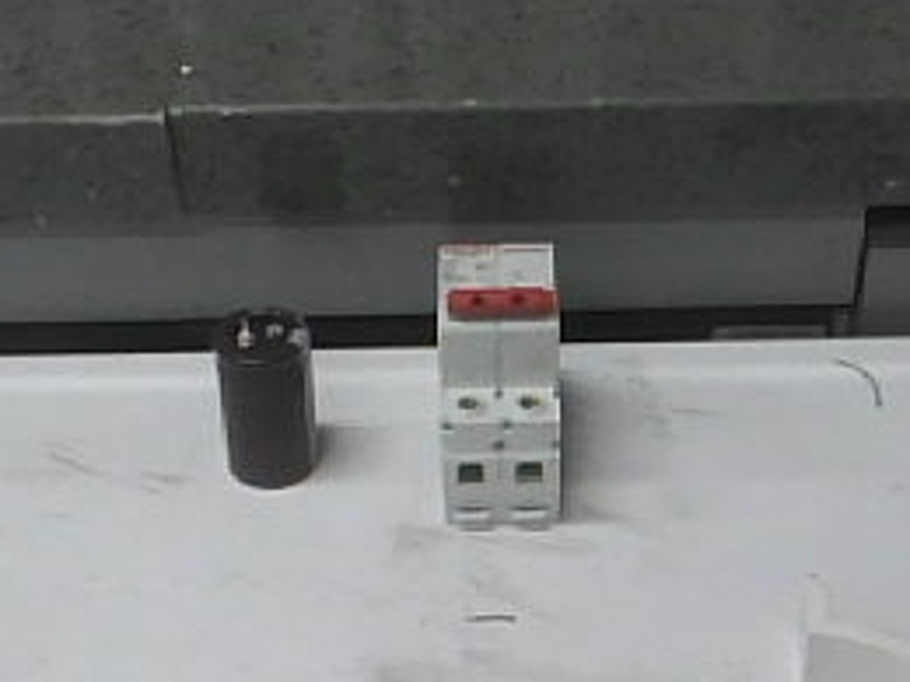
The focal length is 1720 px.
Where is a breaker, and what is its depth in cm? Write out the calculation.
Position in the image: (495, 295)
Endpoints: (496, 245), (503, 521)
Apparent size = √((503 − 496)² + (521 − 245)²) = 276 px
Physical size ≈ 8.4 cm
Depth = focal length × physical size / apparent size = 1720 × 8.4 / 276 = 52.3 cm
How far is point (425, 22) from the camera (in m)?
0.585
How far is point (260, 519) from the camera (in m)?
0.535
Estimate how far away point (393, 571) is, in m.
0.514
